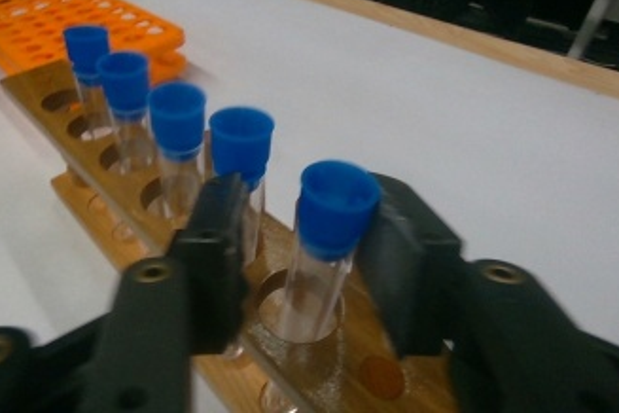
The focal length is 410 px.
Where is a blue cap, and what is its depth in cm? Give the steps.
Position in the image: (339, 190)
Edge pixels: (338, 161), (338, 258)
Span in the image = 258 − 161 = 97 px
Physical span ≈ 1.8 cm
Depth = focal length × physical span ÷ span in the image = 410 × 1.8 ÷ 97 = 7.6 cm
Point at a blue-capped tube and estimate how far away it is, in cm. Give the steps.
Position in the image: (86, 48)
Edge pixels: (84, 26), (104, 136)
Span in the image = √((104 − 84)² + (136 − 26)²) = 112 px
Physical span ≈ 4.3 cm
Depth = focal length × physical span ÷ span in the image = 410 × 4.3 ÷ 112 = 15.7 cm
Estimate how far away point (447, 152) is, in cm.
28.7
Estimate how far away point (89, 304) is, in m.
0.21
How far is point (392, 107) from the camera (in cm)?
33.2
